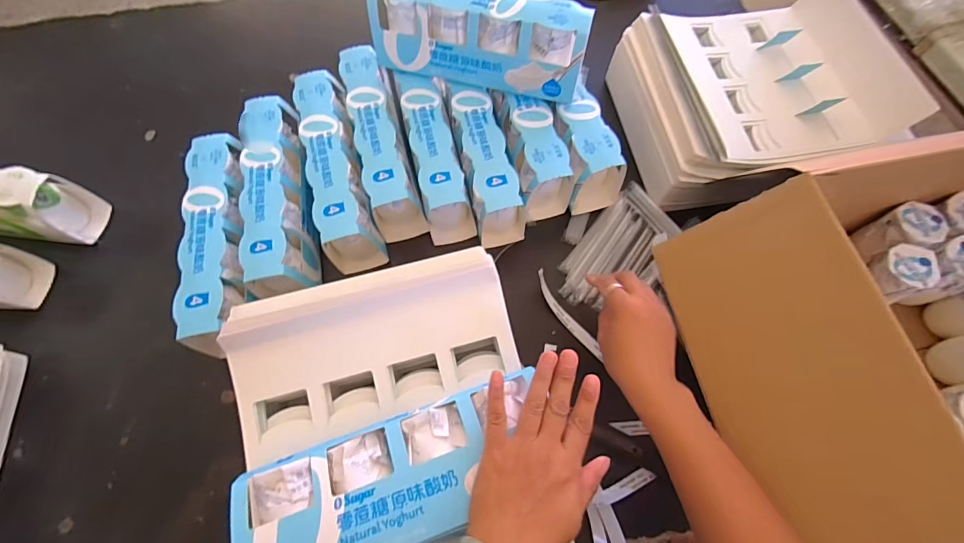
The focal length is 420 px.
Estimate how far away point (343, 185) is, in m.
0.551
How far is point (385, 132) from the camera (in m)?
0.571
